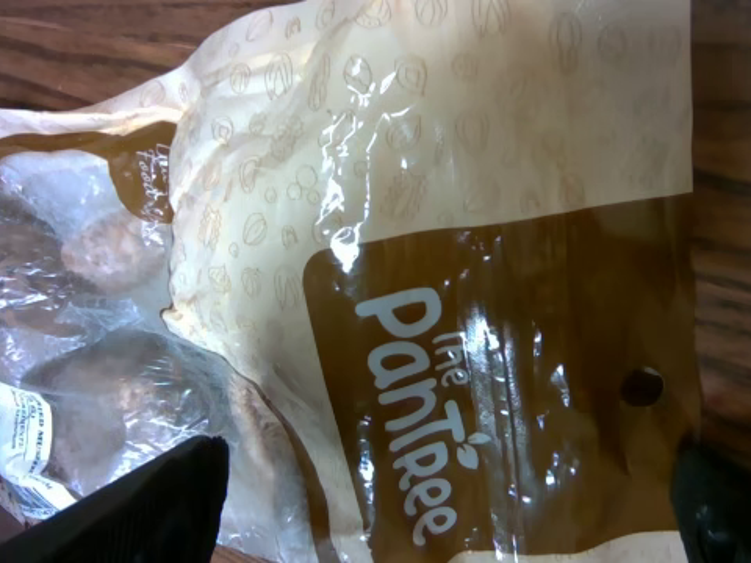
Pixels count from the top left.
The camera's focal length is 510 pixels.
the cream snack bag at 431,182 fingertip range ... 5.3 cm
